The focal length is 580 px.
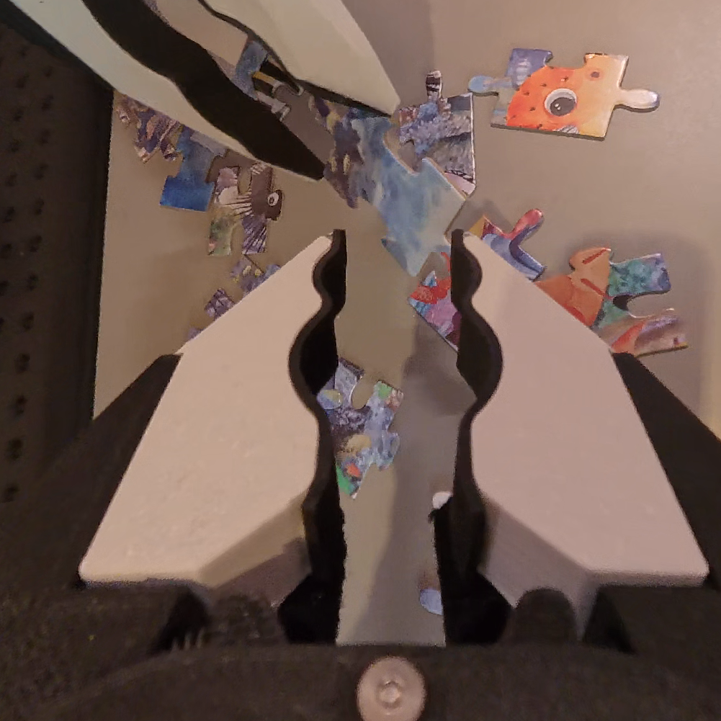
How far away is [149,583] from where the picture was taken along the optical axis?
2.63 inches

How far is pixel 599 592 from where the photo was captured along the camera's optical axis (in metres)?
0.06

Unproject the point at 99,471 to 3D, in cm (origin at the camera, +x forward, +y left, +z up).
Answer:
(7.8, 3.2, -1.3)

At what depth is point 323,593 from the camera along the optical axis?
0.792 ft

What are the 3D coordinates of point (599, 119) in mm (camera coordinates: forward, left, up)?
(207, -93, 93)

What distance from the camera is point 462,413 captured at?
0.733 feet

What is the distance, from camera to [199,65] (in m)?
0.16

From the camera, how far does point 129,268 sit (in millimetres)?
316

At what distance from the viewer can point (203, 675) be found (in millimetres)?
55

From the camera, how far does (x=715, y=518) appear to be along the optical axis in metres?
0.07

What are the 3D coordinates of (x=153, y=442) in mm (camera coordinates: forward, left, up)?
(81, 27, -10)

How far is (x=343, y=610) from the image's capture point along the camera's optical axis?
239 mm
